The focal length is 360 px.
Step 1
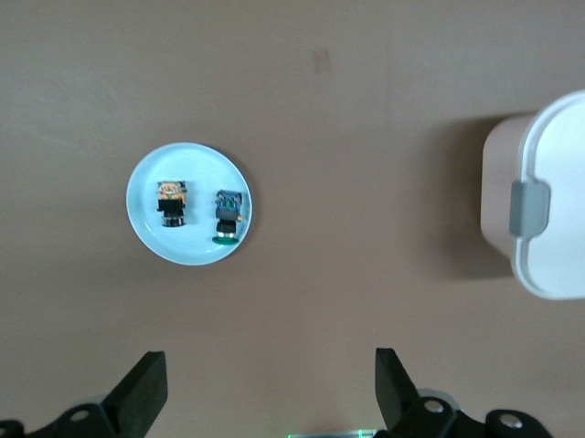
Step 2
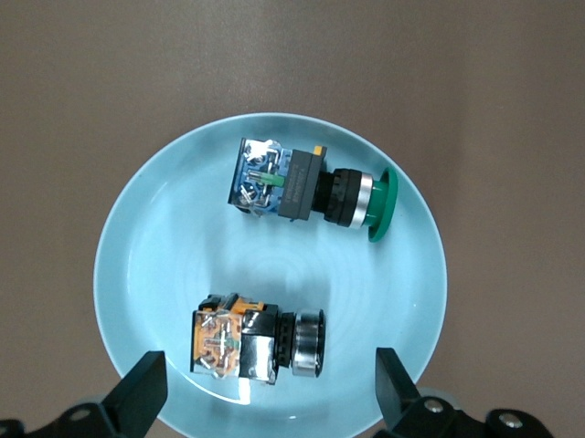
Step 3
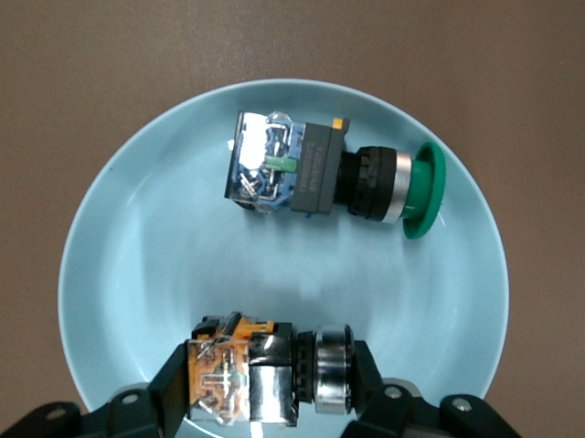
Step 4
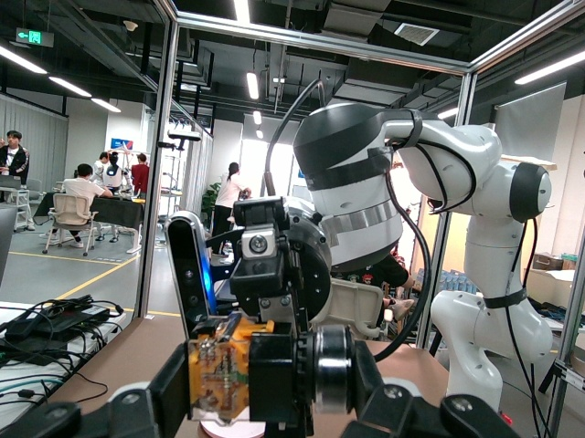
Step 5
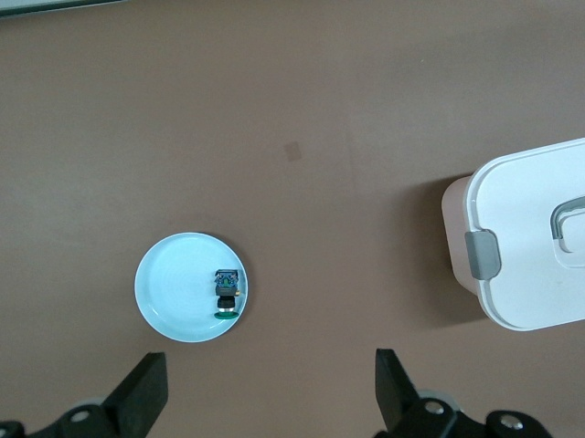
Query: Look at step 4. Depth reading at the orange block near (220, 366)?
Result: 0.136 m.
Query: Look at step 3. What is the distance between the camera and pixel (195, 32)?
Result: 0.155 m.
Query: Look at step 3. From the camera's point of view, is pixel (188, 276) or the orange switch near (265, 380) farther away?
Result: Pixel (188, 276).
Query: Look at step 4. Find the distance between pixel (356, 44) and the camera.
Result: 1.390 m.
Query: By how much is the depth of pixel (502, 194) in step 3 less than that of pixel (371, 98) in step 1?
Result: 0.342 m.
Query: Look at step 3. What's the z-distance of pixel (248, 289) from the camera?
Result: 0.163 m.
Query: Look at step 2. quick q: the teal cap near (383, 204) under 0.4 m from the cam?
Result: Yes.
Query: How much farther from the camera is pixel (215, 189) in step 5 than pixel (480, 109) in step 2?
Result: 0.397 m.
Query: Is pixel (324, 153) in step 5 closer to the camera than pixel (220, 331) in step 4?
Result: No.
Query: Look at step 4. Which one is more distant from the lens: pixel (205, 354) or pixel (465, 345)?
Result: Pixel (465, 345).
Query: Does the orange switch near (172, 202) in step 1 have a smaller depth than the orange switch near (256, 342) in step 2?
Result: No.
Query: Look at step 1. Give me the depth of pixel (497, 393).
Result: 0.631 m.
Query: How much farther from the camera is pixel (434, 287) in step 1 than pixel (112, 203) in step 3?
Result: 0.430 m.
